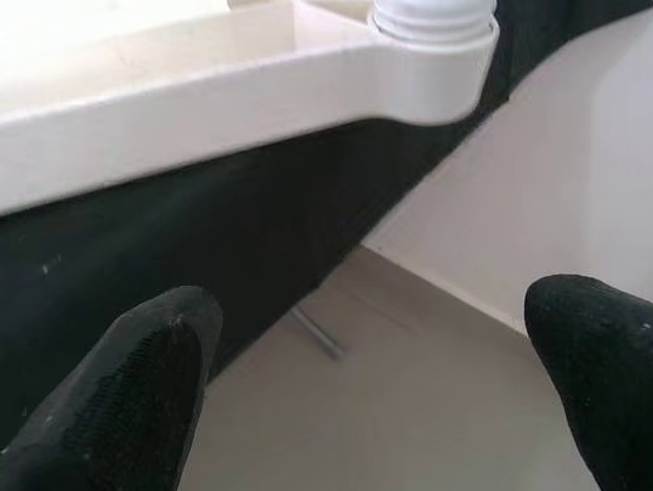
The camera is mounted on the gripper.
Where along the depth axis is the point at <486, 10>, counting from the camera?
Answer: ~22.6 cm
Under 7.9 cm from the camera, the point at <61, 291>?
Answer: no
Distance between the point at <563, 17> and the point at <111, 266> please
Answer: ~46.7 cm
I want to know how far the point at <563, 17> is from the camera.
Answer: ~46.3 cm
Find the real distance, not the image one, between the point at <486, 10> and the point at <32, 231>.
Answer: ~22.5 cm
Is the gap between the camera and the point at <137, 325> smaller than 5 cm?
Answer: no
